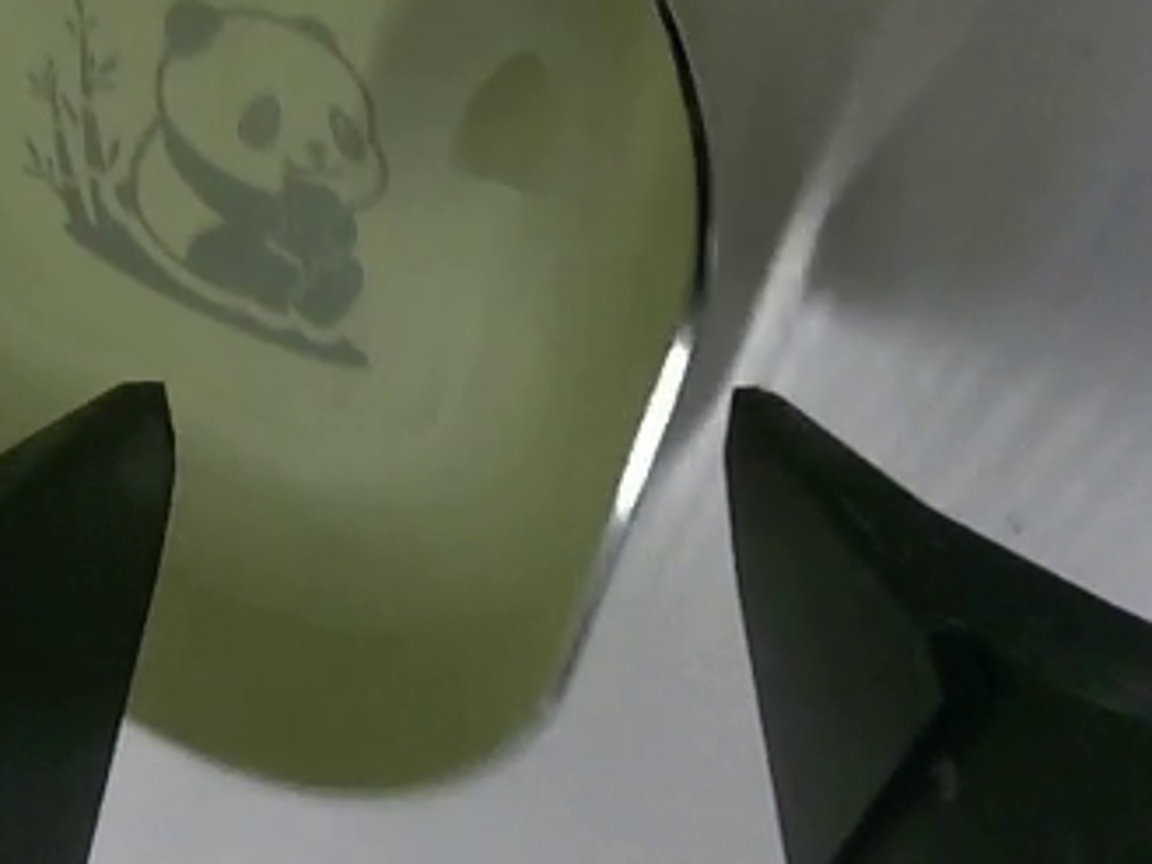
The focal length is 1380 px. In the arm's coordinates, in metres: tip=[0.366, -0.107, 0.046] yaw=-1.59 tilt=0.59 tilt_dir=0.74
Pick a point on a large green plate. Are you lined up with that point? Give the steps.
Large green plate: at (103, 1)
Going straight down, the gripper lands at: (543, 311)
Offset right in the picture ≈ -0.062 m
Offset up in the picture ≈ 0.033 m
Picture right, in the arm's axes = (cos(yaw), sin(yaw)) = (cos(-1.59), sin(-1.59)) = (-0.019, -1.000)
Picture up, in the arm's axes = (-sin(yaw), cos(yaw)) = (1.000, -0.019)
Move = offset right * picture right + offset up * picture up = -0.062 * (-0.019, -1.000) + 0.033 * (1.000, -0.019) = (0.034, 0.061) m
New position = tip + move = (0.366, -0.107) + (0.034, 0.061) = (0.400, -0.046) m
Distance to move = sqrt(0.034^2 + 0.061^2) = 0.070 m
Lined up (within 0.02 m)? 0.070 >= 0.02, so no
